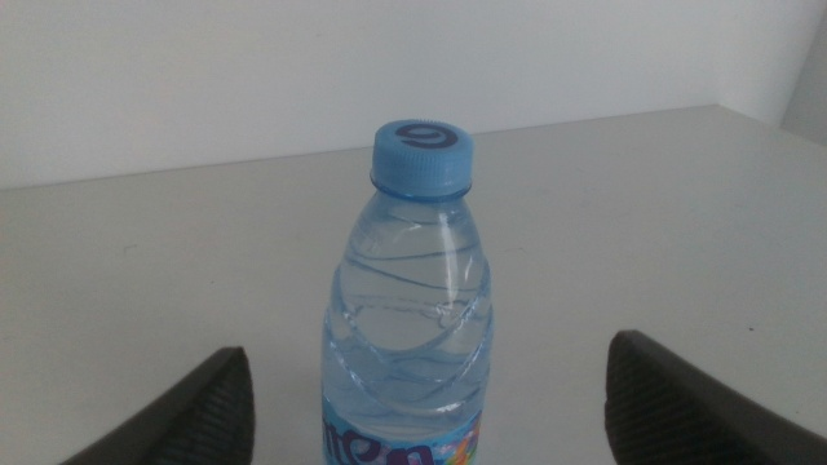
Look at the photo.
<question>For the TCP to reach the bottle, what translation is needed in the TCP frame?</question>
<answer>Shift 0.1 cm left, 9.1 cm down and 9.7 cm forward.</answer>
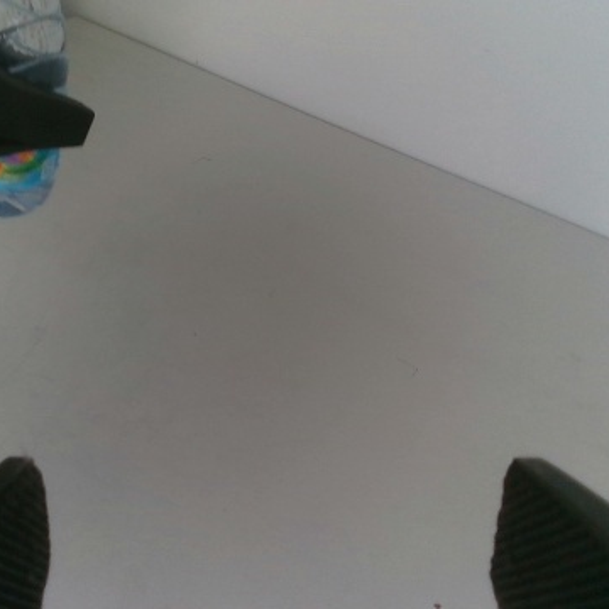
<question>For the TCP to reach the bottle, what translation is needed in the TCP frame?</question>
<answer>Shift 10.1 cm left, 7.1 cm up and 24.0 cm forward.</answer>
